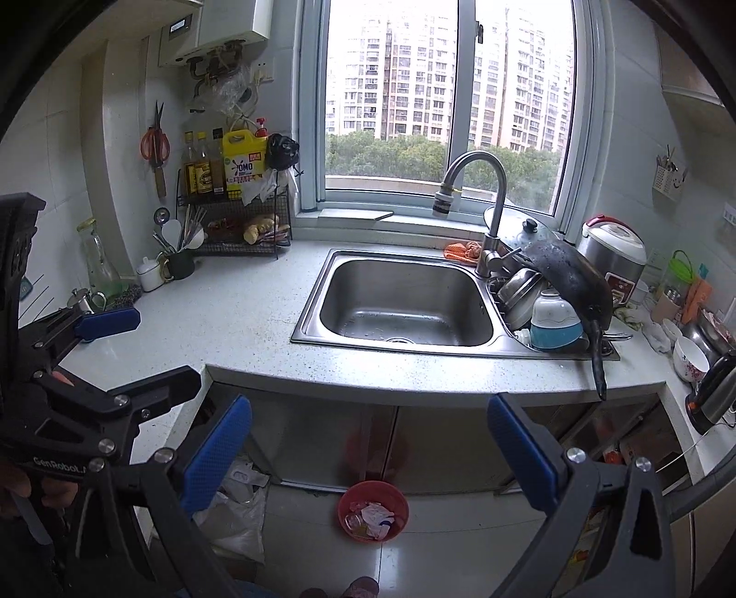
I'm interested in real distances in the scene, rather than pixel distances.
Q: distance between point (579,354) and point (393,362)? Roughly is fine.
416 mm
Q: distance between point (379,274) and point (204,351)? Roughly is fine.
511 mm
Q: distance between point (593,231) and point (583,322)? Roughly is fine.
347 mm
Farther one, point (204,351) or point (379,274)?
Point (379,274)
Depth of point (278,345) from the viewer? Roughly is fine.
485 mm
